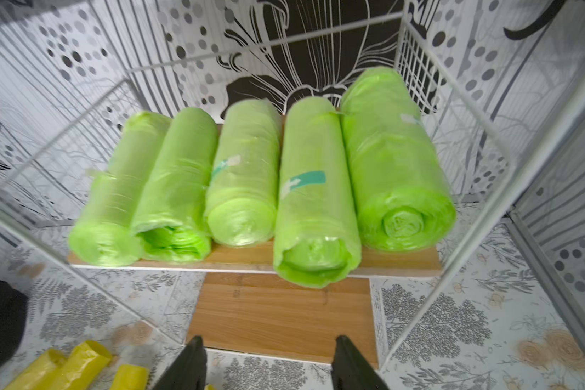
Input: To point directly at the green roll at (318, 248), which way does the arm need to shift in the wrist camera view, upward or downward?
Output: up
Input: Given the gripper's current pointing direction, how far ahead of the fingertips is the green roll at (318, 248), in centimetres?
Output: about 4.4 centimeters
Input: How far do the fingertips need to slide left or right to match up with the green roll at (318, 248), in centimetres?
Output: right 2.6 centimeters
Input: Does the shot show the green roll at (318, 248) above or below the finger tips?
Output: above
